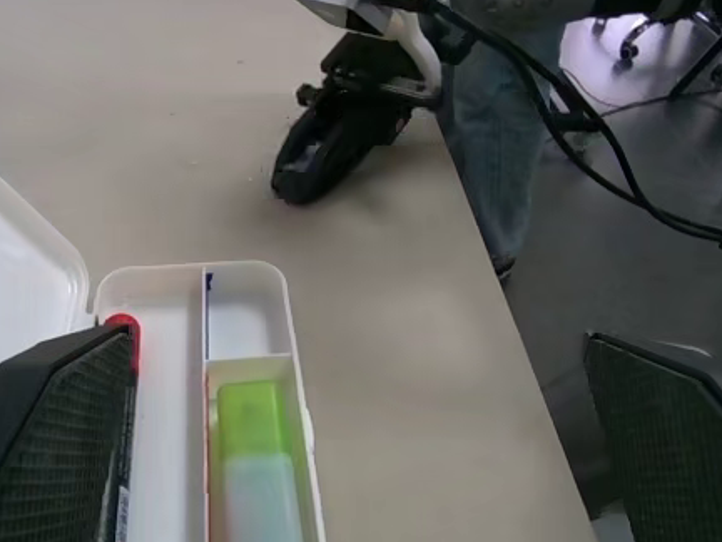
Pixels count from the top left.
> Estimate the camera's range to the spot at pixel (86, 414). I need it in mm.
Roughly 79 mm.
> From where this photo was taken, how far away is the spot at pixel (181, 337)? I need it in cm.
Its depth is about 27.9 cm.
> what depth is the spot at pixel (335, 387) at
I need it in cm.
It's 27.7 cm away.
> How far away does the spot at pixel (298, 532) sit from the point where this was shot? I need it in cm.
About 21.5 cm from the camera.
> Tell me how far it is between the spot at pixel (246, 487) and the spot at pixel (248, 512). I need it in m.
It's about 0.009 m.
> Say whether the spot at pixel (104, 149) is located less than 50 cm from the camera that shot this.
yep
